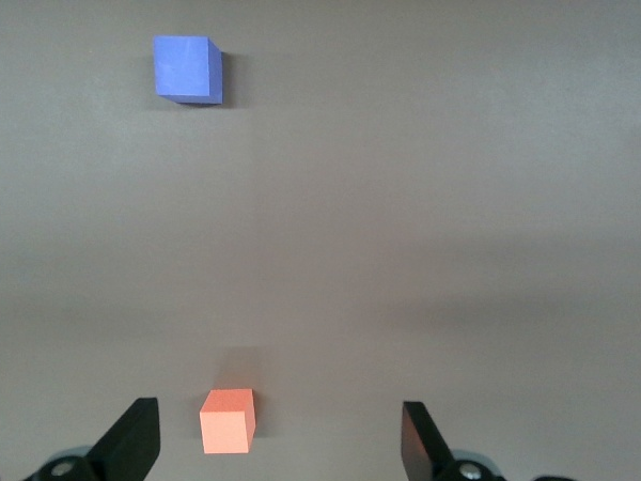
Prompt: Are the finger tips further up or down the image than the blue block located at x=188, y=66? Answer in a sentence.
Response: In the image, the finger tips appear further down.

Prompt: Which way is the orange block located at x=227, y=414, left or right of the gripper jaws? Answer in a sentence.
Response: Relative to my fingers, the orange block located at x=227, y=414 is on my left.

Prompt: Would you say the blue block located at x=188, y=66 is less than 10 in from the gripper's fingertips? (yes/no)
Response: No.

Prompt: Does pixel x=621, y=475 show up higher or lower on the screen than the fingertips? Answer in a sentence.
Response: Pixel x=621, y=475 is lower in the image.

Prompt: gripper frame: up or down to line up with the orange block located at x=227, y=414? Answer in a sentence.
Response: For pointing at the orange block located at x=227, y=414, the required vertical shift in the gripper frame is down.

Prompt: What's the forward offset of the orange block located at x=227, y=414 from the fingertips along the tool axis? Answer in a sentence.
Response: The forward offset of the orange block located at x=227, y=414 from the gripper's fingertips along the gripper's pointing direction is 36.1 cm.

